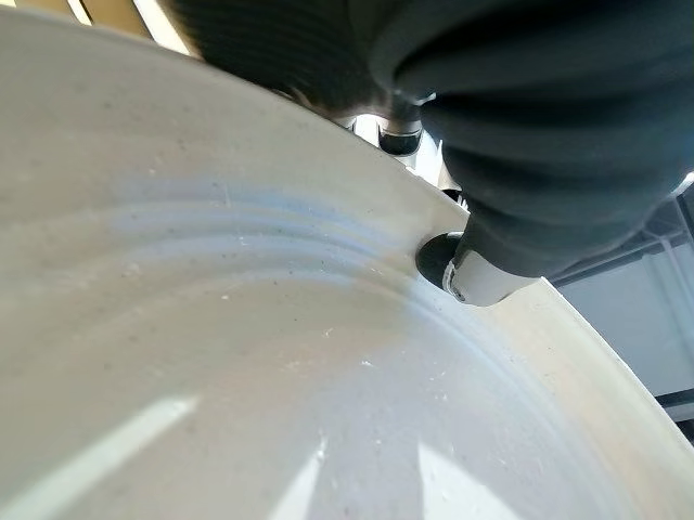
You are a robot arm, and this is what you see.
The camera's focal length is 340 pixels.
The camera sees pixel (x=144, y=155) at a depth of 0.078 m.
Pixel (x=544, y=270) lies at roughly 0.087 m from the camera.
As for pixel (x=439, y=269) and pixel (x=75, y=48), the farther away is pixel (x=439, y=269).
The camera sees pixel (x=506, y=118) at a depth of 0.064 m.
The camera sees pixel (x=519, y=154) at a depth of 0.067 m.
The estimated depth of pixel (x=76, y=321) from the camera is 0.066 m.
